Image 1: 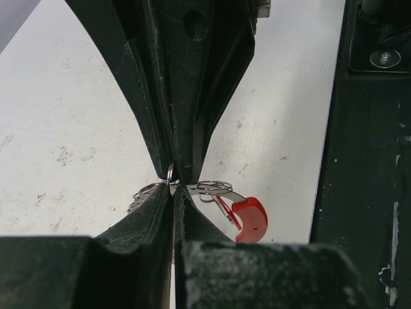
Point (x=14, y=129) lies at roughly 46.1 cm from the camera.
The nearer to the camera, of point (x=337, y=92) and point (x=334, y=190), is point (x=334, y=190).
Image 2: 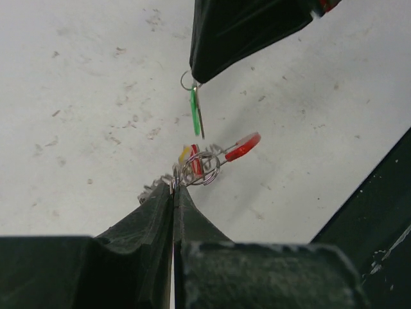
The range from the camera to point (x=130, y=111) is 36.4 cm.
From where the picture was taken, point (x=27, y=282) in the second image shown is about 2.8 cm away.
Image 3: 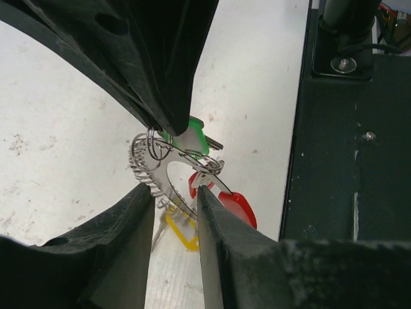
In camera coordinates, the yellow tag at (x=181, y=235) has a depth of 28.0 cm.
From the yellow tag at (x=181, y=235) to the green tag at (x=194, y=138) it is 15.7 cm.
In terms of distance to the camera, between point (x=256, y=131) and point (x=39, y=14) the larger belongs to point (x=256, y=131).
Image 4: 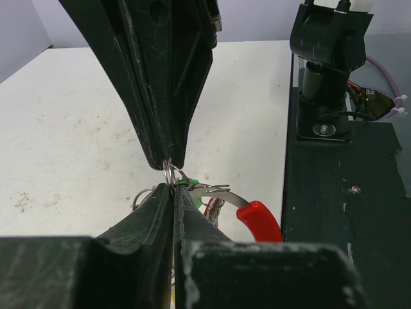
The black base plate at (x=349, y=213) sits 31.9 cm from the camera.
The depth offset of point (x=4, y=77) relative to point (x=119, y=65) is 58.4 cm.
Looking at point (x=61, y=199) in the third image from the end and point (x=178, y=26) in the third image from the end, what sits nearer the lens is point (x=61, y=199) in the third image from the end.
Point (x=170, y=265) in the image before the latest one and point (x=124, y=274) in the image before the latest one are 19.9 cm apart.
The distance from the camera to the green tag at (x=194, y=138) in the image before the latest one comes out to 15.3 cm.
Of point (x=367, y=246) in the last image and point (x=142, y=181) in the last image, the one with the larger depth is point (x=142, y=181) in the last image.
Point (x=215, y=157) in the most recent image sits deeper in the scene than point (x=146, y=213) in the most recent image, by 30.5 cm.
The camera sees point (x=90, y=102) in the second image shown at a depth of 36.8 cm.
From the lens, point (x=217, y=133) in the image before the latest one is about 34.1 cm away.
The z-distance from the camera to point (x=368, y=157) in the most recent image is 37.4 cm.
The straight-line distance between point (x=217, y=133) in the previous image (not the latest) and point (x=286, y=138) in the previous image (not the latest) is 7.9 cm.
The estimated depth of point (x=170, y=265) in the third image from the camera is 26.8 cm.
